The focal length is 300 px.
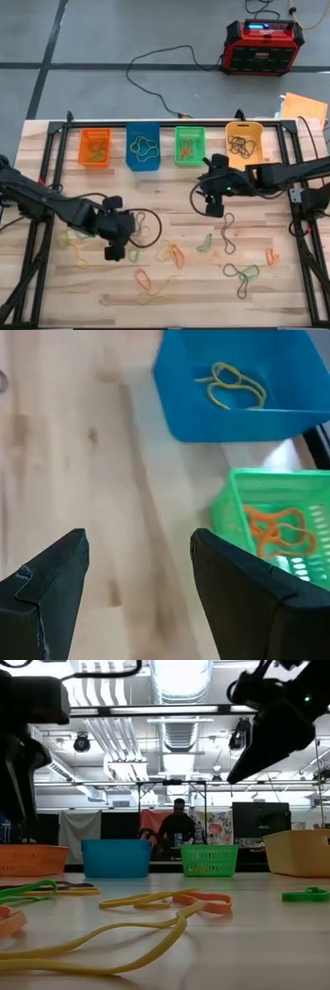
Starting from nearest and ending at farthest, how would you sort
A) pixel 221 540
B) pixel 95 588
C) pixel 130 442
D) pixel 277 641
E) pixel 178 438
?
pixel 277 641 → pixel 221 540 → pixel 95 588 → pixel 130 442 → pixel 178 438

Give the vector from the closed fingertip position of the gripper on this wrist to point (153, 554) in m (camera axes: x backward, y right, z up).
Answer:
(-0.151, -0.003, -0.034)

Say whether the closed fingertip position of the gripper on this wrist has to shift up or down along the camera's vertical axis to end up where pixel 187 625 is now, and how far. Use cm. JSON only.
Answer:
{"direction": "down", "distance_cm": 8.9}

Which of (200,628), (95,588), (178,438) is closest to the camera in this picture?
(95,588)

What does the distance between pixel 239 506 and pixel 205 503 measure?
61mm

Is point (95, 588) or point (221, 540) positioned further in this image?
point (95, 588)

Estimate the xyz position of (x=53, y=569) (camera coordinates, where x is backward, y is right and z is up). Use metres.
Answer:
(-0.069, -0.027, -0.018)

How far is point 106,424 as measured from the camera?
290 millimetres

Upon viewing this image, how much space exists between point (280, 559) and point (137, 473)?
0.535 ft

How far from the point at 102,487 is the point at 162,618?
0.396 feet

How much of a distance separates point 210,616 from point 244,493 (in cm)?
21.4

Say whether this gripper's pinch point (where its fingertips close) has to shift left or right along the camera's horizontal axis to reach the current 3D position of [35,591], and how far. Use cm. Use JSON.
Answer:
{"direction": "left", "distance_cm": 1.9}

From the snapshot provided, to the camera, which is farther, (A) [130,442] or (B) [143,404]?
(B) [143,404]

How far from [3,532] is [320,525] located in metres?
0.312

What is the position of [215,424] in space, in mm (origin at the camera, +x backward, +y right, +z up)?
(-296, 47, 67)

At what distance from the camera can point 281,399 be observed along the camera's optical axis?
405 mm

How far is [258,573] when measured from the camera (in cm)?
7.7

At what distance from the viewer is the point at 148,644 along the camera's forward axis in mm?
231

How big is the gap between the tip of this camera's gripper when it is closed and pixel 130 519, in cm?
15.6

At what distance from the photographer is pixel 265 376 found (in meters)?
0.420

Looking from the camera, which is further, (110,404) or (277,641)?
(110,404)

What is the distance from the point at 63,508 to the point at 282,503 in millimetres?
230

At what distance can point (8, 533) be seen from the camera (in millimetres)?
214

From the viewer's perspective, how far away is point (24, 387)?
26.5cm

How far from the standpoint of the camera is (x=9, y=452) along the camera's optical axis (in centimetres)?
23.7

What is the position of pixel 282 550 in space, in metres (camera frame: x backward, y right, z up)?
(-0.318, 0.114, -0.055)

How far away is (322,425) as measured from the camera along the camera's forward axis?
40.1 cm
